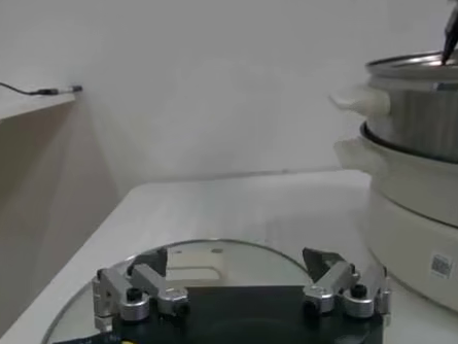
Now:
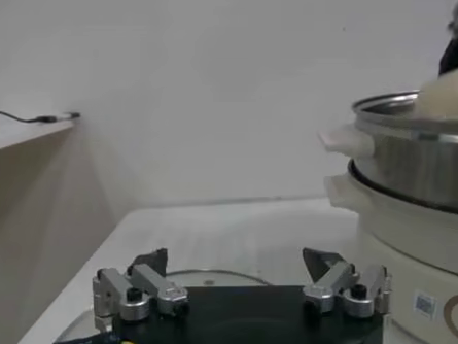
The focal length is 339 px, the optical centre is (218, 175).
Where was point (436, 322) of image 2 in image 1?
[454, 284]
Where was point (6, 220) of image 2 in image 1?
[11, 197]
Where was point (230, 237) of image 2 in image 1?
[236, 208]
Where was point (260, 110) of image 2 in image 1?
[267, 80]
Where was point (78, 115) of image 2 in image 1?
[80, 89]
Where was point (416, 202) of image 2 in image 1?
[434, 158]
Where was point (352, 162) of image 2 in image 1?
[365, 124]
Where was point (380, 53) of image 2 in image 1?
[391, 17]
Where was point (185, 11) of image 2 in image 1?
out of view
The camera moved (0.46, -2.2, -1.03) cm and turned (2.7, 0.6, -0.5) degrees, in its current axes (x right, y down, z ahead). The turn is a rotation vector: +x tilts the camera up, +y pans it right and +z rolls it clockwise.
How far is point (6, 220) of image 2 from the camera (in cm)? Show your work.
Match in image 1: (11, 197)
Lens distortion: small
Corrected for the turn = (11, 197) rotated by (-2.7, -0.6, 0.5) degrees = (5, 211)
Parallax in y = 211 - 220 = -9 px, too small to triangulate
Estimated depth ≈ 79.7 cm
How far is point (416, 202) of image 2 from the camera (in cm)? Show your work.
Match in image 1: (434, 158)
Lens distortion: small
Corrected for the turn = (434, 158) rotated by (-2.7, -0.6, 0.5) degrees = (429, 176)
Parallax in y = 176 - 202 = -26 px
Pixels from centre = 176 - 175 = 1 px
Depth = (focal length * move down - pixels from centre * move ahead) / parallax = (339 * (-2.2) - 1 * (-1.03)) / (-26) = (-745.8 - (-1.03)) / (-26) = -744.77 / (-26) = 28.6 cm
